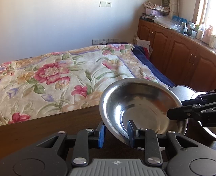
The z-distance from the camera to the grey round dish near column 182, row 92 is 29 centimeters.
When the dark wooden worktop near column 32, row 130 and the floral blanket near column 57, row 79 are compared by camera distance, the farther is the floral blanket.
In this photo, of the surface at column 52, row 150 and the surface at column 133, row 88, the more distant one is the surface at column 133, row 88.
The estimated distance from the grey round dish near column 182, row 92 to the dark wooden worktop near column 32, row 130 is 36 centimeters.
